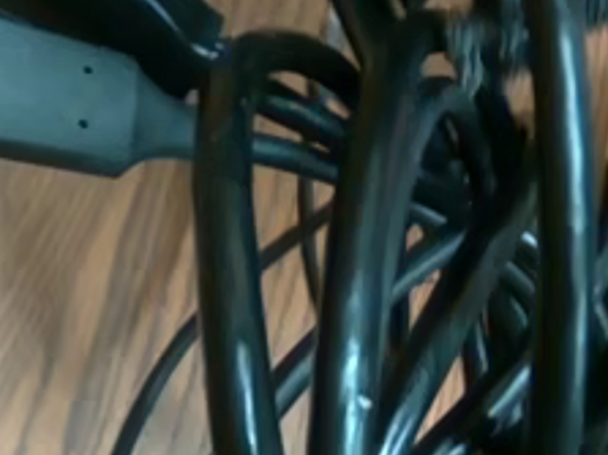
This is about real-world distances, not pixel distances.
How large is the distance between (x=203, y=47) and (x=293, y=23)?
0.257m

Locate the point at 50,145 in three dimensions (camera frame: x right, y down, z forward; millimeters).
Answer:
(-27, -8, 95)

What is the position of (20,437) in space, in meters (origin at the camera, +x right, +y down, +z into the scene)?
(-0.081, 0.061, 0.251)

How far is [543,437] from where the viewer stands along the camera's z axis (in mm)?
88

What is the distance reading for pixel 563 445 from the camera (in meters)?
0.088

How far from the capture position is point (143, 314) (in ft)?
0.928

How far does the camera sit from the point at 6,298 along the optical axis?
10.32 inches

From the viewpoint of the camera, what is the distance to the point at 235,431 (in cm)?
7.0

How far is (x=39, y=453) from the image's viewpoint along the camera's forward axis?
0.253 meters

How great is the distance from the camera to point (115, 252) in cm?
28.4

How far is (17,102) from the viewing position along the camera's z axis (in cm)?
9.3

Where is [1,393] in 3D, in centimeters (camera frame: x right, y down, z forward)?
(-8.7, 4.8, 25.2)

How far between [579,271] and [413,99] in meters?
0.023

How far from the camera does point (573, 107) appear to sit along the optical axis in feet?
0.273
